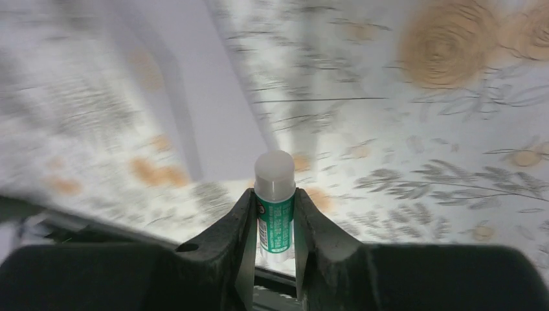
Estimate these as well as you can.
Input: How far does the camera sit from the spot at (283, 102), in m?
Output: Roughly 0.202 m
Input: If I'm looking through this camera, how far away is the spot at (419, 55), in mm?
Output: Roughly 153 mm
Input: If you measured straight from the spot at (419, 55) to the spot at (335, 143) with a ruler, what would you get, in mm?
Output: Roughly 77 mm
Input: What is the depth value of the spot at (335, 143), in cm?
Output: Roughly 20.3 cm
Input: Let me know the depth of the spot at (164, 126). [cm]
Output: Roughly 26.7 cm
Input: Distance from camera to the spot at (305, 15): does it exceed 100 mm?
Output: Yes
